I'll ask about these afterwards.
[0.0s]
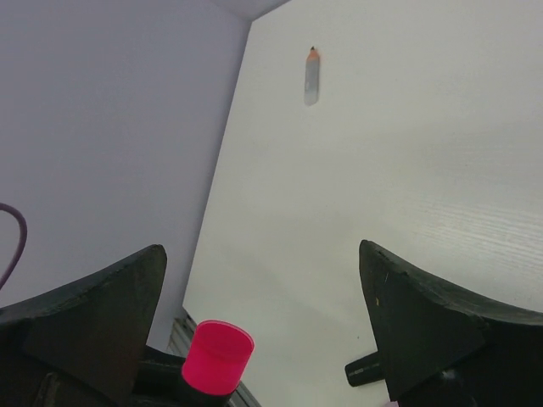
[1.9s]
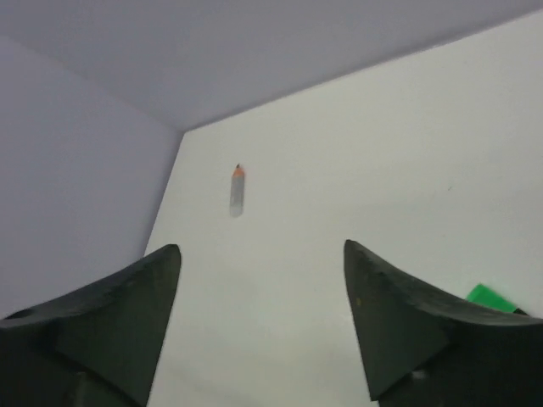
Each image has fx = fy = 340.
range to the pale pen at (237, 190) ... 59.2 cm
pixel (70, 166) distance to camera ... 68.0 cm
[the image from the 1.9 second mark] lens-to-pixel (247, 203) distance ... 56.6 cm
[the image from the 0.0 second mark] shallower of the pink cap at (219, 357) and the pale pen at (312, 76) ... the pink cap
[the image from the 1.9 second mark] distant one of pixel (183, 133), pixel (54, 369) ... pixel (183, 133)
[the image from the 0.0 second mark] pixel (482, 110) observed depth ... 31.9 cm
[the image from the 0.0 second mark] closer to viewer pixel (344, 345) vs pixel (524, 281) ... pixel (524, 281)
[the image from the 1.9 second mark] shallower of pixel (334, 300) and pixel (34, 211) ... pixel (334, 300)
